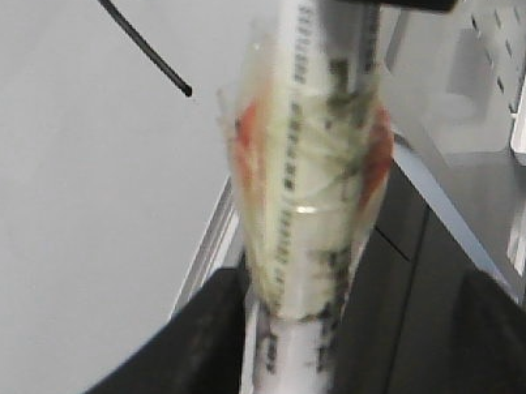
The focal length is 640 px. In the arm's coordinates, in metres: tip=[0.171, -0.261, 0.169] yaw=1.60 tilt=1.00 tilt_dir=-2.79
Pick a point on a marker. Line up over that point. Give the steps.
Marker: at (308, 236)
Spot straight below the gripper: (347, 314)
Offset right in the picture ≈ 0.003 m
Offset up in the picture ≈ 0.006 m
Picture right, in the arm's axes = (cos(yaw), sin(yaw)) = (cos(1.60), sin(1.60)) = (-0.029, 1.000)
Picture up, in the arm's axes = (-sin(yaw), cos(yaw)) = (-1.000, -0.029)
Move = offset right × picture right + offset up × picture up = 0.003 × (-0.029, 1.000) + 0.006 × (-1.000, -0.029) = (-0.006, 0.003) m
New position = tip + move = (0.171, -0.261) + (-0.006, 0.003) = (0.165, -0.258) m
Distance to move = √((-0.006)² + 0.003²) = 0.007 m
Lined up before moving (within 0.02 m)? 0.007 < 0.02, so yes
